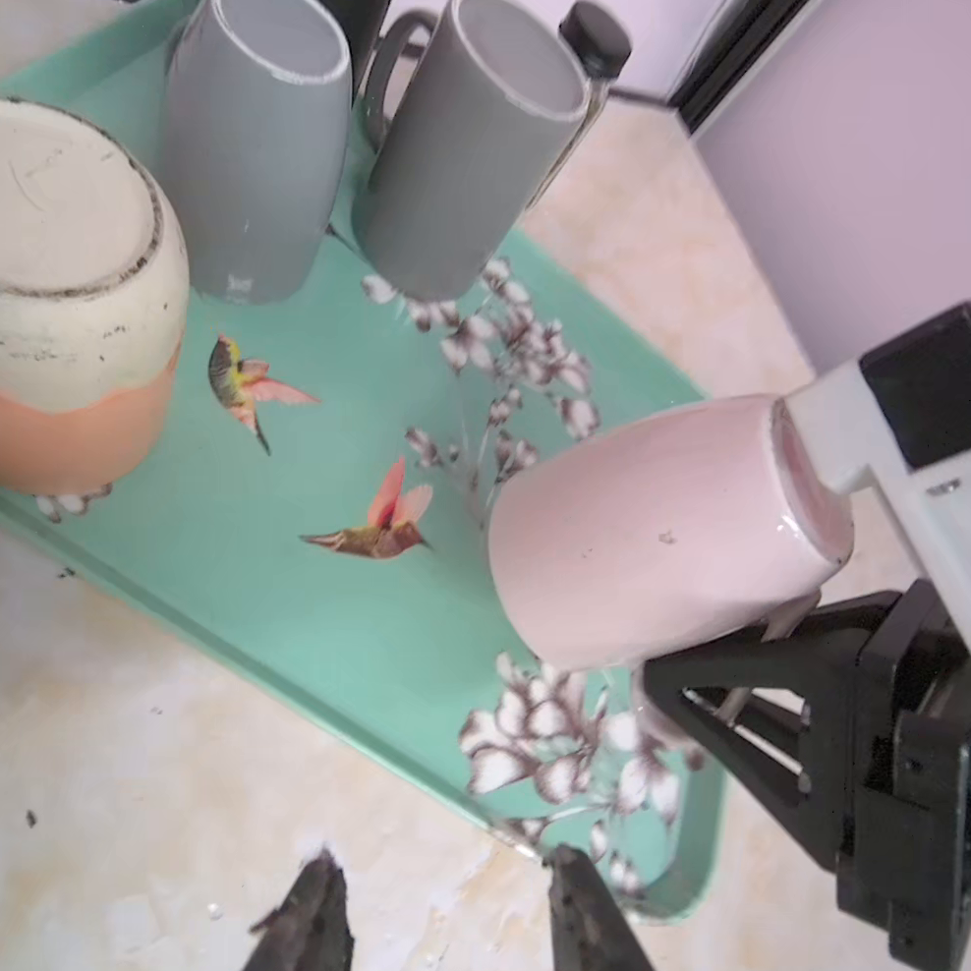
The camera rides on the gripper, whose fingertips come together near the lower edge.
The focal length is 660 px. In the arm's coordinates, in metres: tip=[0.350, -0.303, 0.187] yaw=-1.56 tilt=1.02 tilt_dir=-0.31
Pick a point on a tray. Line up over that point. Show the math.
Tray: pixel (202, 531)
Where the gripper would land: (207, 895)
Offset right in the picture ≈ -0.023 m
Offset up in the picture ≈ 0.124 m
Picture right, in the arm's axes = (cos(yaw), sin(yaw)) = (cos(-1.56), sin(-1.56)) = (0.011, -1.000)
Picture up, in the arm's axes = (-sin(yaw), cos(yaw)) = (1.000, 0.011)
Move = offset right · picture right + offset up · picture up = -0.023 · (0.011, -1.000) + 0.124 · (1.000, 0.011) = (0.124, 0.024) m
Target = tip + move = (0.350, -0.303) + (0.124, 0.024) = (0.474, -0.279) m
Length of the move = √(0.124² + 0.024²) = 0.126 m
Lined up before the move (within 0.02 m)? 0.126 ≥ 0.02, so no
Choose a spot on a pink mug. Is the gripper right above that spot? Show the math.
Pink mug: pixel (662, 531)
Where the gripper would land: (207, 895)
Offset right in the picture ≈ 0.094 m
Offset up in the picture ≈ 0.091 m
Picture right, in the arm's axes = (cos(yaw), sin(yaw)) = (cos(-1.56), sin(-1.56)) = (0.011, -1.000)
Picture up, in the arm's axes = (-sin(yaw), cos(yaw)) = (1.000, 0.011)
Move = offset right · picture right + offset up · picture up = 0.094 · (0.011, -1.000) + 0.091 · (1.000, 0.011) = (0.092, -0.093) m
Target = tip + move = (0.350, -0.303) + (0.092, -0.093) = (0.442, -0.396) m
Length of the move = √(0.092² + (-0.093)²) = 0.131 m
Lined up (within 0.02 m)? 0.131 ≥ 0.02, so no
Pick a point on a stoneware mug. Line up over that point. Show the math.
Stoneware mug: pixel (28, 297)
Where the gripper would land: (207, 895)
Offset right in the picture ≈ -0.085 m
Offset up in the picture ≈ 0.133 m
Picture right, in the arm's axes = (cos(yaw), sin(yaw)) = (cos(-1.56), sin(-1.56)) = (0.011, -1.000)
Picture up, in the arm's axes = (-sin(yaw), cos(yaw)) = (1.000, 0.011)
Move = offset right · picture right + offset up · picture up = -0.085 · (0.011, -1.000) + 0.133 · (1.000, 0.011) = (0.132, 0.086) m
Target = tip + move = (0.350, -0.303) + (0.132, 0.086) = (0.482, -0.217) m
Length of the move = √(0.132² + 0.086²) = 0.158 m
Lined up before the move (within 0.02 m)? 0.158 ≥ 0.02, so no
